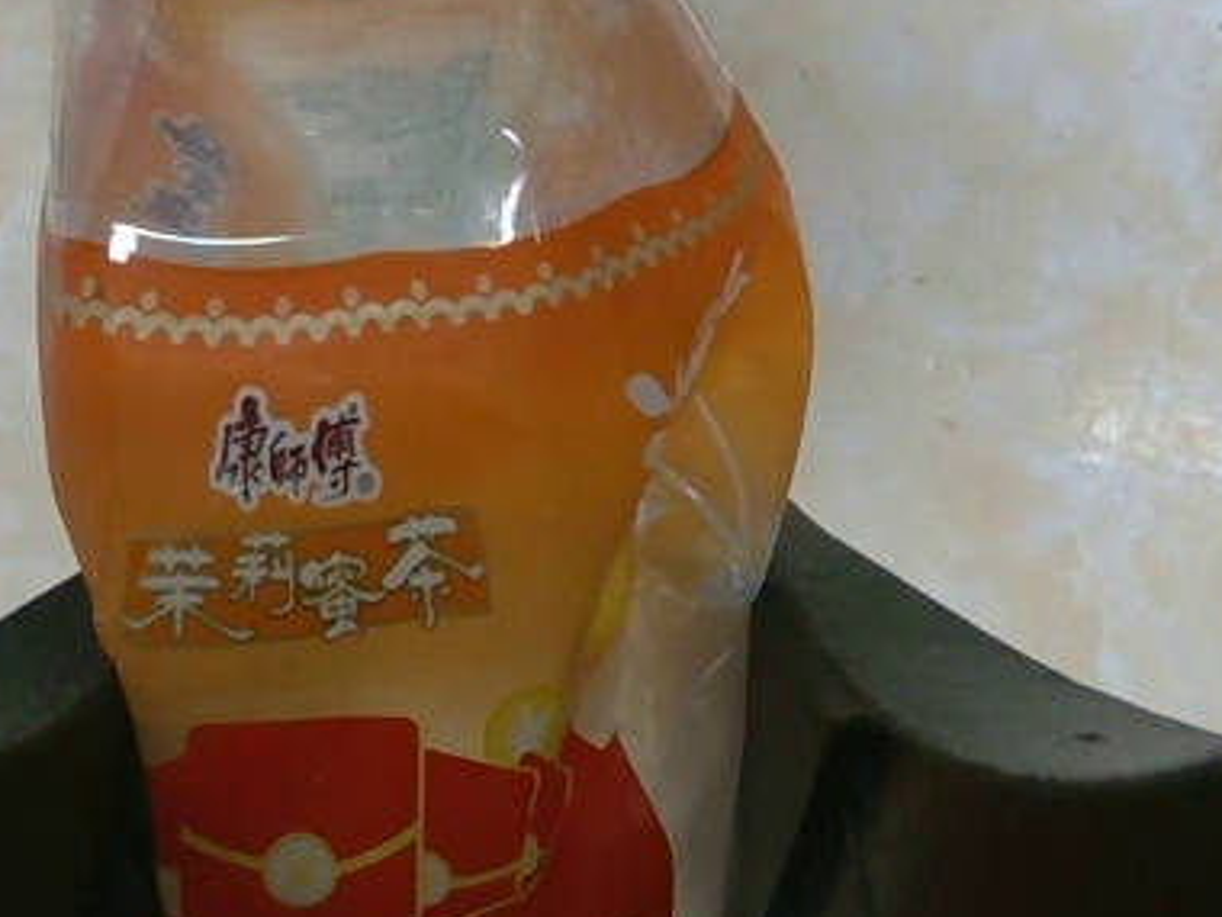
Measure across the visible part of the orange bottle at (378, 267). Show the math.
True size: about 5.2 cm
Endpoints: (43, 267), (802, 267)
Size in the image = 802 - 43 = 759 px
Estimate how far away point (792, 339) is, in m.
0.099
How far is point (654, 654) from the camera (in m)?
0.092
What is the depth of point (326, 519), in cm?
8.1
